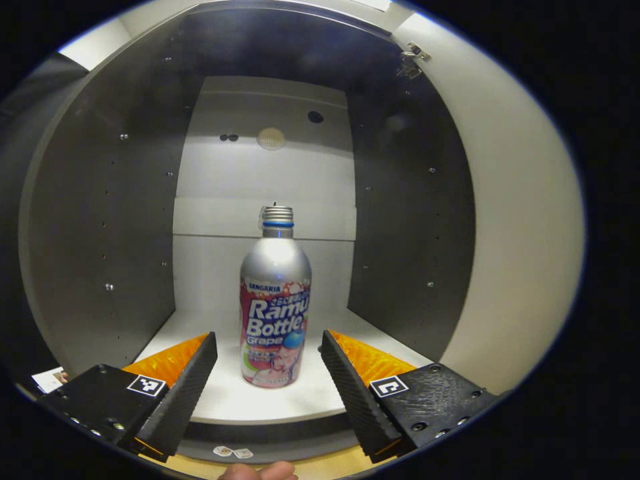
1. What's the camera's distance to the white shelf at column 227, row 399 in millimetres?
The depth is 121 mm.
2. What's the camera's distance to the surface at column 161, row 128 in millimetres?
The depth is 186 mm.
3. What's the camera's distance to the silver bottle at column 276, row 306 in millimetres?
The depth is 146 mm.
